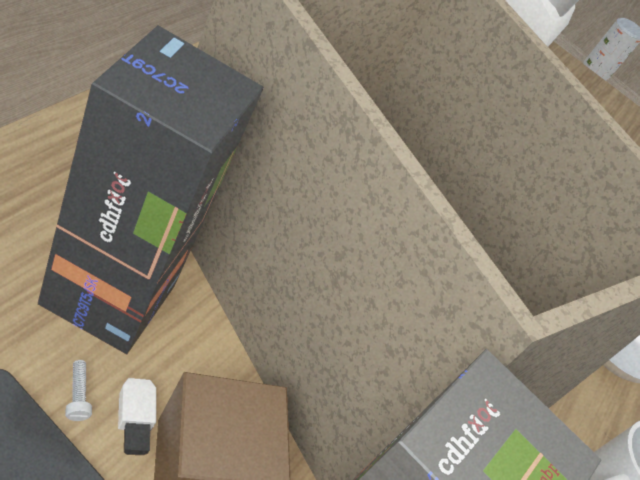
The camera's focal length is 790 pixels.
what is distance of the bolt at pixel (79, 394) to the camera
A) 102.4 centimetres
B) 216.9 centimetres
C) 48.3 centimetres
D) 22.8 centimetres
C
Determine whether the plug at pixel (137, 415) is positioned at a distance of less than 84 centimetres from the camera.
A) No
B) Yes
B
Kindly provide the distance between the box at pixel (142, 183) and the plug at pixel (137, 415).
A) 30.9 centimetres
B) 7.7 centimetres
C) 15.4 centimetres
C
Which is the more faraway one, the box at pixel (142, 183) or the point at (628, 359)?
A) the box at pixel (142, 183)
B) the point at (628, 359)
B
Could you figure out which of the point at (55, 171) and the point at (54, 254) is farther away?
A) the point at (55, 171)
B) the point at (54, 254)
A
